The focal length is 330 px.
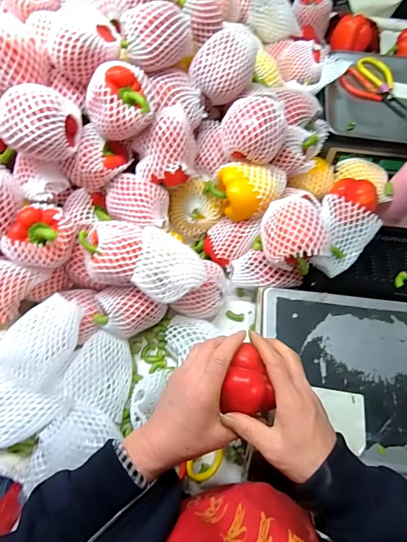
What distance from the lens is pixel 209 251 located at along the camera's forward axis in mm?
603

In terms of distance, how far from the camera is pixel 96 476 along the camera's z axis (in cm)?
34.7

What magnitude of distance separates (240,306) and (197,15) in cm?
51.4

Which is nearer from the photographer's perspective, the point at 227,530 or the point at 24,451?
the point at 227,530

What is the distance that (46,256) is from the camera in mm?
471

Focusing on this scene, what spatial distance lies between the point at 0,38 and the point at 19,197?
21.4 cm

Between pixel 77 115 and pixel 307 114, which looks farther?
pixel 307 114

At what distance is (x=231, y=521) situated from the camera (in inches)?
12.10

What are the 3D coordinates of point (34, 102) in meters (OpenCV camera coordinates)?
(-0.222, -0.222, 0.416)

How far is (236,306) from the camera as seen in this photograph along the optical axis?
0.612m

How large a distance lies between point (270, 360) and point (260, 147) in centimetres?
32.3

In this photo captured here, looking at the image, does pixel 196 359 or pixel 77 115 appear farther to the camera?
pixel 77 115

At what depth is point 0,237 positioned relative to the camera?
47.3cm

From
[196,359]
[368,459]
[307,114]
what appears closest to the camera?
[196,359]

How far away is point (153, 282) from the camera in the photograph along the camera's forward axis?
0.479 metres

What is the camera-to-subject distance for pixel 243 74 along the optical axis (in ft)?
1.694

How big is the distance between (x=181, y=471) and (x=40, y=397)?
0.231m

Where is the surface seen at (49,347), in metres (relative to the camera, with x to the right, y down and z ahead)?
(-0.203, 0.100, 0.438)

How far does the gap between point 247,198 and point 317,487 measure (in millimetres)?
382

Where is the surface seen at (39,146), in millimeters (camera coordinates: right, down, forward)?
(-225, -171, 438)

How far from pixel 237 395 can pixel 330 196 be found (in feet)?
1.248

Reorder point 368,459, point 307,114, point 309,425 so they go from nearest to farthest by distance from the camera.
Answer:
point 309,425 → point 368,459 → point 307,114

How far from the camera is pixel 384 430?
0.458 metres
